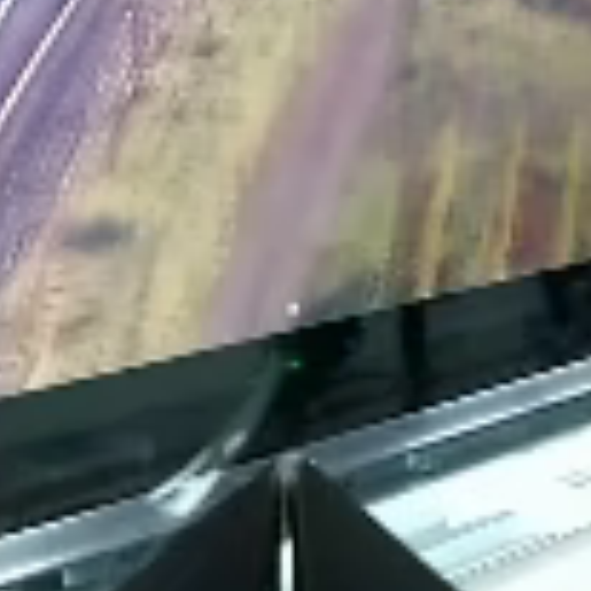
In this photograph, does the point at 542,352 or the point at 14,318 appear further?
the point at 542,352

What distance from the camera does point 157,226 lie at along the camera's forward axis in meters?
0.356

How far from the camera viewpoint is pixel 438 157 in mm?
420

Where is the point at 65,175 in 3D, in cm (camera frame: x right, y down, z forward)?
(-5.6, -3.0, 33.6)

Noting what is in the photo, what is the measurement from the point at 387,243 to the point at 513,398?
81 millimetres

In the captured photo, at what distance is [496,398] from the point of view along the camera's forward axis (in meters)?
0.451

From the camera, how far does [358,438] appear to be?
0.413 meters

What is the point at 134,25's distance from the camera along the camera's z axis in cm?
34.4

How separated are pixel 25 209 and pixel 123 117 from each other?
3.5 cm

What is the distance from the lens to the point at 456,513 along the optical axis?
44.5 cm

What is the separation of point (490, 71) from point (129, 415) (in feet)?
0.530

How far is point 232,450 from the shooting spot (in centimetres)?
38.2

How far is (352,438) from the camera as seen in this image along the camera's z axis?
412 millimetres

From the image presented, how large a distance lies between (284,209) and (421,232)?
0.055 metres

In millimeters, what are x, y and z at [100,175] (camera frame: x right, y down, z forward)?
(-49, -30, 343)

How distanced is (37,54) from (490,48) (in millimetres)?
159

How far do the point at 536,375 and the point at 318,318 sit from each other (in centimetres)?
10.2

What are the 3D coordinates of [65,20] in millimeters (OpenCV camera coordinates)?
(-55, -66, 331)

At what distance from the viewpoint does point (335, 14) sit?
15.21 inches
